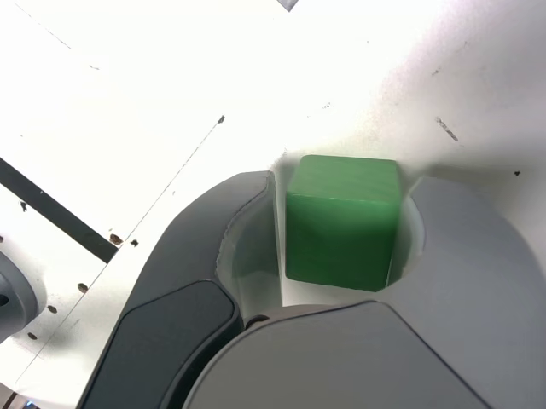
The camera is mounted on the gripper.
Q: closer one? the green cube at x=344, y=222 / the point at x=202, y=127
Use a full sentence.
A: Of the green cube at x=344, y=222 and the point at x=202, y=127, the shallower in depth is the green cube at x=344, y=222.
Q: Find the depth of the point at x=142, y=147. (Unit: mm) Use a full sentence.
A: The point at x=142, y=147 lies at roughly 171 millimetres from the camera.
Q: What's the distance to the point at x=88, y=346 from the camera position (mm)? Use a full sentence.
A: In camera coordinates, the point at x=88, y=346 has a depth of 280 millimetres.
